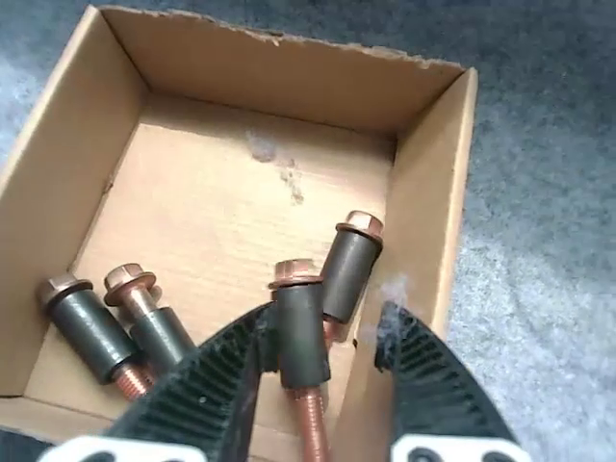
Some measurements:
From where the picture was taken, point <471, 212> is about 19.6 cm away.
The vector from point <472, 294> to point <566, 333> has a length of 4.0 cm.
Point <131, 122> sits 20.9 cm from the camera.
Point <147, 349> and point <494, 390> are 13.3 cm apart.
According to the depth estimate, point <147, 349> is 16.2 cm from the camera.
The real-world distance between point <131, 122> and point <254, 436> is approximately 15.2 cm.
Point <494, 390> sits 17.0 cm from the camera.
